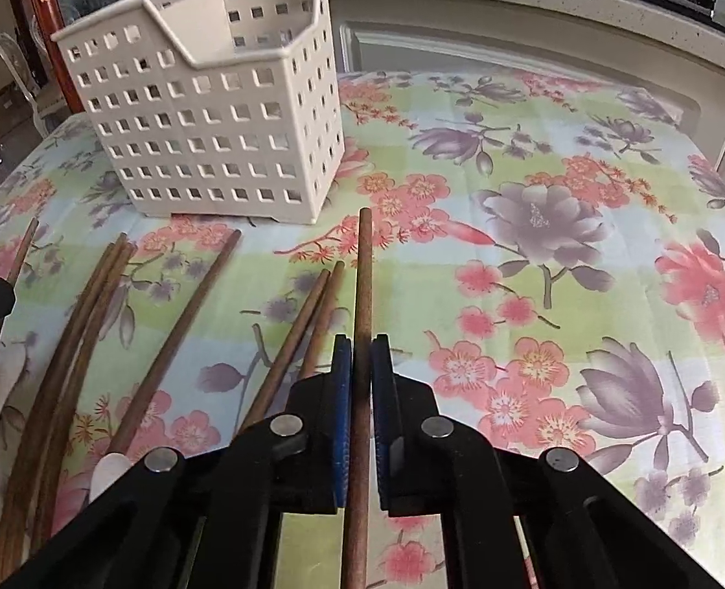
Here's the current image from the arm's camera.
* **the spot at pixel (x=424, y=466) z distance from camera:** 7.7 centimeters
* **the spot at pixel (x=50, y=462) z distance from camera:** 14.4 centimeters
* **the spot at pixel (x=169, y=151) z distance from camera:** 20.2 centimeters
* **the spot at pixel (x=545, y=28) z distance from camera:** 42.1 centimeters
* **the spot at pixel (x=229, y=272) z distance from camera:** 21.7 centimeters
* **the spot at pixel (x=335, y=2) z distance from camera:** 56.8 centimeters
